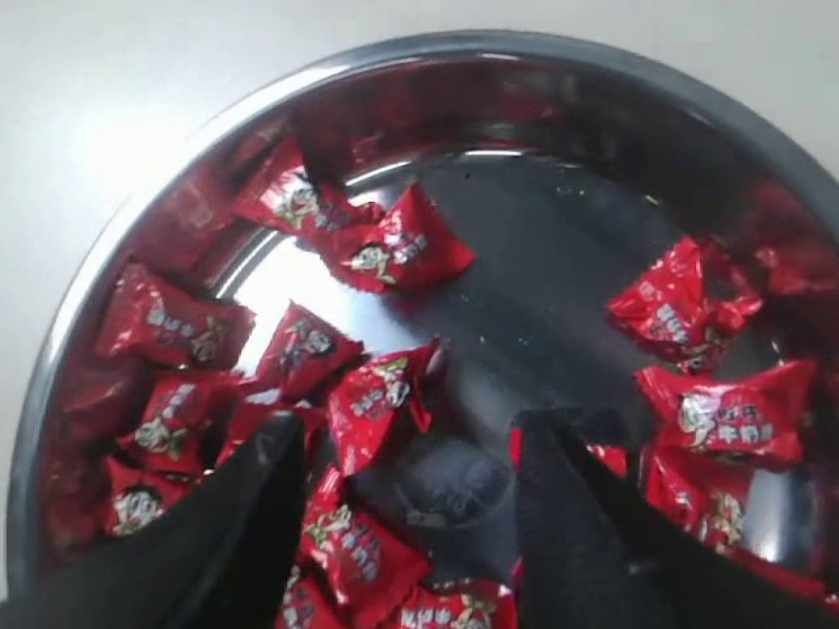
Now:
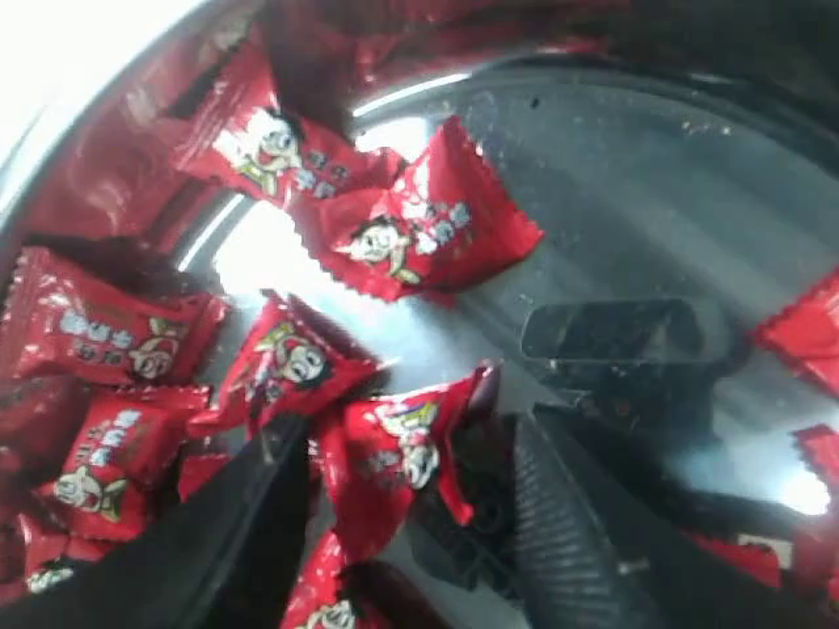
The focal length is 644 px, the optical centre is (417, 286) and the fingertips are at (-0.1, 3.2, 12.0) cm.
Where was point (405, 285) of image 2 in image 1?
[387, 284]
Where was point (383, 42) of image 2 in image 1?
[369, 138]
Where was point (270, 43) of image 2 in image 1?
[300, 136]
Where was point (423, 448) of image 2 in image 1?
[399, 382]
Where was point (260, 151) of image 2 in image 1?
[292, 202]
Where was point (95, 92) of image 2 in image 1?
[186, 163]
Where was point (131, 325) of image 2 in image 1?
[194, 320]
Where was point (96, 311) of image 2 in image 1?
[171, 309]
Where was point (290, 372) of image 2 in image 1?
[308, 347]
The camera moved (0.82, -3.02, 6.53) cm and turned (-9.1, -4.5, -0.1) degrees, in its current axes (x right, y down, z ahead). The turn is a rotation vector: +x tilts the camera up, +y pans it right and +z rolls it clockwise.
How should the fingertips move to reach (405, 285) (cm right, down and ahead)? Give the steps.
Match in image 1: (387, 284)
Lens distortion: small
With the camera's turn undone = (387, 284) rotated by (9.1, 4.5, 0.1) degrees = (438, 181)
Disparity in y = 181 - 285 = -104 px
Pixels from centre = 181 - 286 = -105 px
Depth = (focal length × move down - pixels from centre × move ahead) / disparity = (644 × (-3.02) - (-105) × 6.53) / (-104) = (-1944.88 - (-685.65)) / (-104) = -1259.23 / (-104) = 12.1 cm
Right of the camera = (x - centre x) × depth / focal length = (405 - 417) × 12.1 / 644 = -0.2 cm
Down from the camera = (y - centre y) × depth / focal length = (285 - 286) × 12.1 / 644 = 0.0 cm
Offset = (right, down, depth) - fingertips = (-0.2, 0.0, 12.1) - (-0.1, 3.2, 12.0) = (-0.1, -3.2, 0.1) cm
Between the fingers? no
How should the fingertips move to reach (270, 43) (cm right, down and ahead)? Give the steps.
Match in image 1: (300, 136)
Lens distortion: small
With the camera's turn undone = (300, 136) rotated by (9.1, 4.5, 0.1) degrees = (347, 25)
Disparity in x = 347 - 270 = 77 px
Pixels from centre = 347 - 417 = -70 px
Depth = (focal length × move right - pixels from centre × move ahead) / disparity = (644 × 0.82 - (-70) × 6.53) / 77 = (528.08 - (-457.1)) / 77 = 985.18 / 77 = 12.8 cm
Right of the camera = (x - centre x) × depth / focal length = (270 - 417) × 12.8 / 644 = -2.9 cm
Down from the camera = (y - centre y) × depth / focal length = (43 - 286) × 12.8 / 644 = -4.8 cm
Offset = (right, down, depth) - fingertips = (-2.9, -4.8, 12.8) - (-0.1, 3.2, 12.0) = (-2.8, -8.0, 0.8) cm
Between the fingers? no
